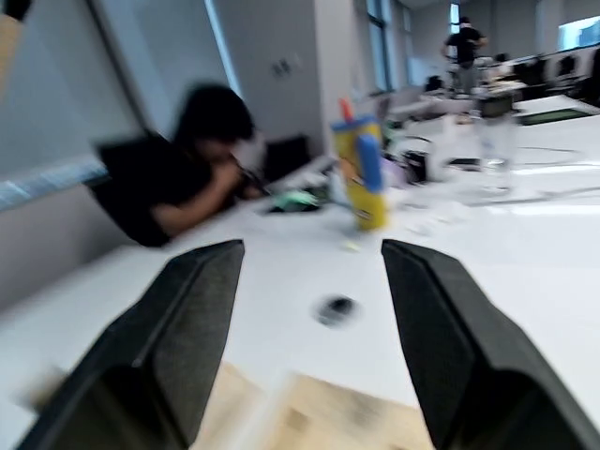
Can you tell me whether the surface at (227, 262) or the surface at (436, 424) is closer to the camera?
Answer: the surface at (436, 424)
Can you tell me whether the surface at (372, 197) or the surface at (282, 405) is closer to the camera?
Answer: the surface at (282, 405)
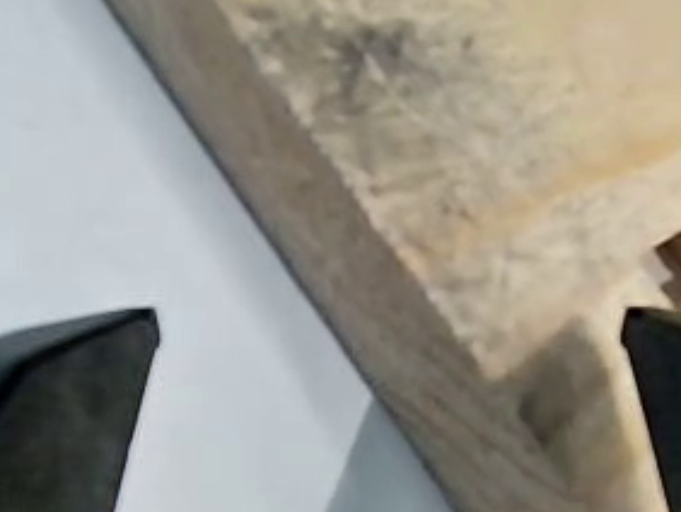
Can you tell me whether the surface at (580, 404) or the surface at (47, 92) is closer to the camera?
Answer: the surface at (580, 404)
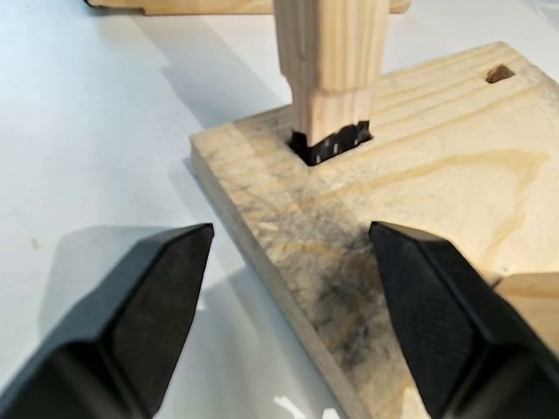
Can you tell me whether the surface at (544, 141) or the surface at (253, 314) is closer to the camera?
Answer: the surface at (253, 314)
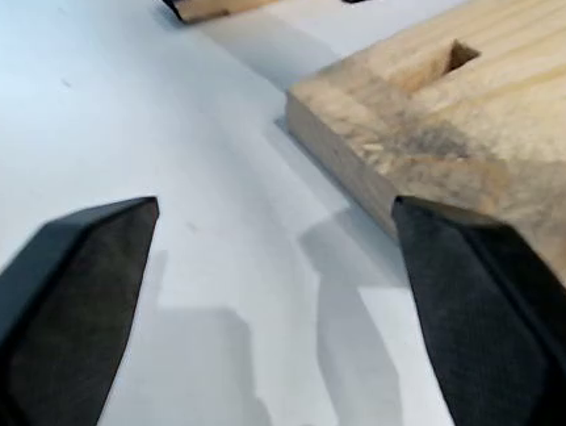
Can you tell me whether the surface at (493, 296) or the surface at (244, 154) is closer to the camera?
Answer: the surface at (493, 296)
